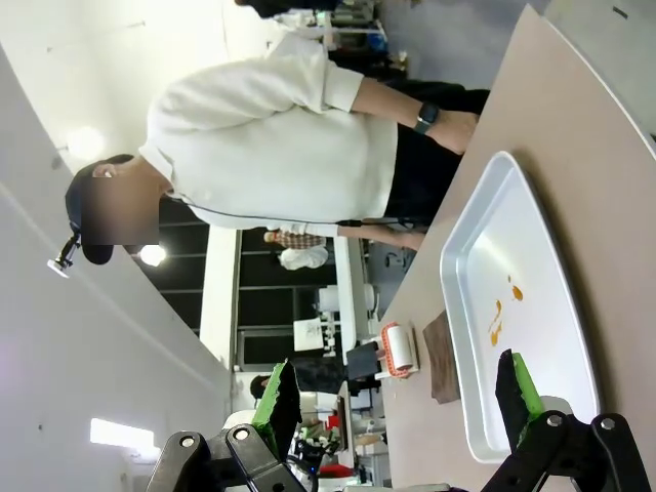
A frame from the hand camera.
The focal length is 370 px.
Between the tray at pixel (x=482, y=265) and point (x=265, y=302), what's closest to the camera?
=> The tray at pixel (x=482, y=265), I think.
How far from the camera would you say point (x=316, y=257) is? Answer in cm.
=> Somewhere near 586.1 centimetres.
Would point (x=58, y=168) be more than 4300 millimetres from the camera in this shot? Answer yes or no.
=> no
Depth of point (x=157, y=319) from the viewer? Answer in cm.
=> Approximately 346.7 centimetres.
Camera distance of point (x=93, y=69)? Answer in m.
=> About 3.180 metres.
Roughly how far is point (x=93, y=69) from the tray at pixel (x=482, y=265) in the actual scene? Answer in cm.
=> Roughly 433.6 centimetres in a straight line.
